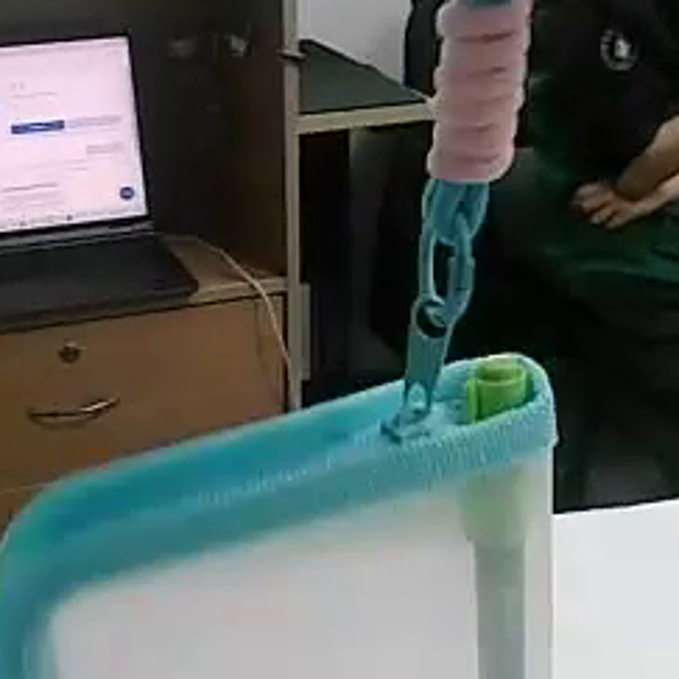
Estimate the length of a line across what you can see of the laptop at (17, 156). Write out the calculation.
True size ≈ 30.6 cm
Edges: (5, 48), (36, 311)
Size in the image = √((36 − 5)² + (311 − 48)²) = 265 px
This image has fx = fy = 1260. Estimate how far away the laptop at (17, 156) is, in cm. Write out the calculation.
Depth = focal length × true size / size in the image = 1260 × 30.6 / 265 = 145.5 cm
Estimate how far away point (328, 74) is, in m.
1.880
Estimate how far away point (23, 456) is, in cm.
138.7
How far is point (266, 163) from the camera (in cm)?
139.7
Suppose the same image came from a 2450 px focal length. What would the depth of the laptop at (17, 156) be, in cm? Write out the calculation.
Depth = focal length × true size / size in the image = 2450 × 30.6 / 265 = 282.9 cm
